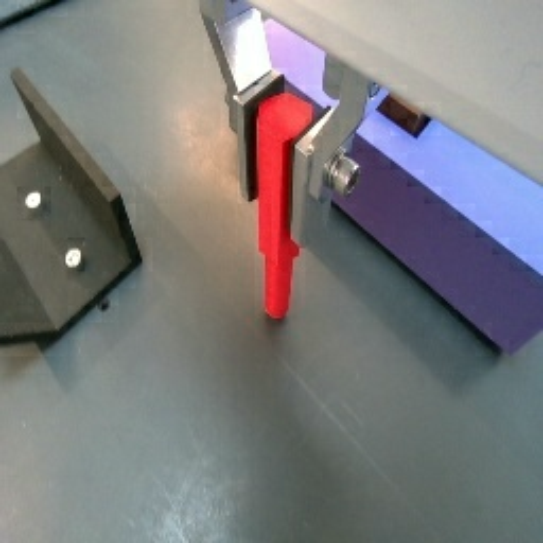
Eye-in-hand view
<question>Which one's further back, the spot at (376,128) or the spot at (240,109)?</question>
<answer>The spot at (376,128).</answer>
<question>How much further away from here is the spot at (228,240) than the spot at (406,172)?</question>
<answer>3.9 cm.</answer>
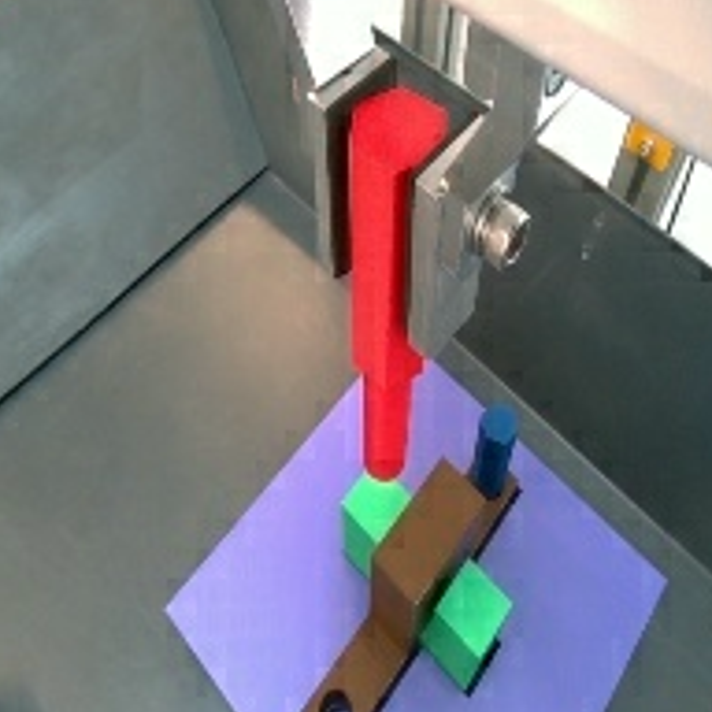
<question>Which one's further back, the spot at (146,517) or the spot at (465,257)?</question>
<answer>The spot at (146,517).</answer>
<question>How much further away from here is the spot at (695,550) than the spot at (480,457)?</question>
<answer>6.8 cm.</answer>
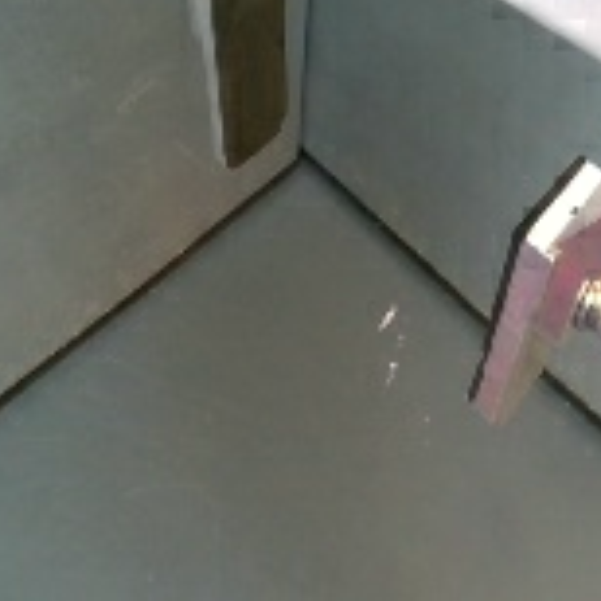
<question>Which one's further back, the spot at (419,485) or the spot at (154,228)?</question>
<answer>The spot at (154,228).</answer>
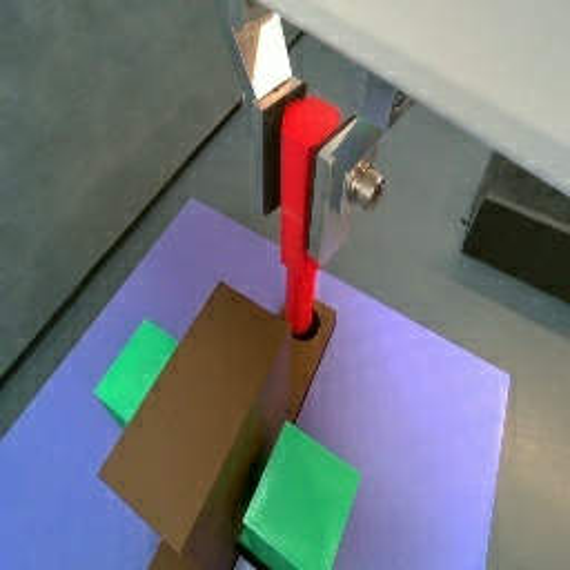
<question>Which one's further back, the spot at (375,85) or the spot at (312,364)?</question>
<answer>The spot at (312,364).</answer>
